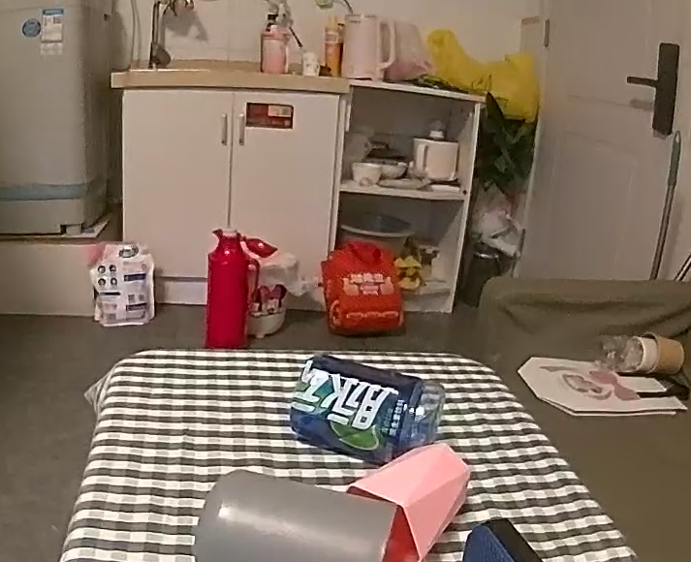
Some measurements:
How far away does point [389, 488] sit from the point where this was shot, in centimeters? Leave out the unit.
33.5
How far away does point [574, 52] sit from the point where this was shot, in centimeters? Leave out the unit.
195.8
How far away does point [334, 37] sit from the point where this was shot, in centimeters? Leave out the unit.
205.0
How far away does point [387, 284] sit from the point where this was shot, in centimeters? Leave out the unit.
194.2
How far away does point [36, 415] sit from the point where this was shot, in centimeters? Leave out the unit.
128.2
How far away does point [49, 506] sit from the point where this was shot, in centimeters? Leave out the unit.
99.4
